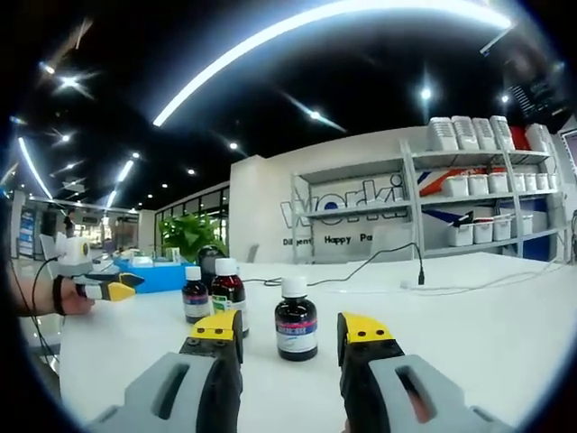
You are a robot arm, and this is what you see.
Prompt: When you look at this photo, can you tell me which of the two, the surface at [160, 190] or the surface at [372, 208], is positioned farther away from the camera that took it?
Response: the surface at [160, 190]

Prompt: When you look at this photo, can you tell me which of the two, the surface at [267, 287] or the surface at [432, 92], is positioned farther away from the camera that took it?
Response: the surface at [432, 92]

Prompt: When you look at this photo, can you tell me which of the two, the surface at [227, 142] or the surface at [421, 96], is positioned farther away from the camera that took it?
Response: the surface at [227, 142]

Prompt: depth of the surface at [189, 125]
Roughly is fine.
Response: 2.5 m

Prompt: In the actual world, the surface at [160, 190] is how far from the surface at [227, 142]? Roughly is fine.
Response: 3.5 m

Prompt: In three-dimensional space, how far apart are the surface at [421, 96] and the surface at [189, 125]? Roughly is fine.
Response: 3.5 m

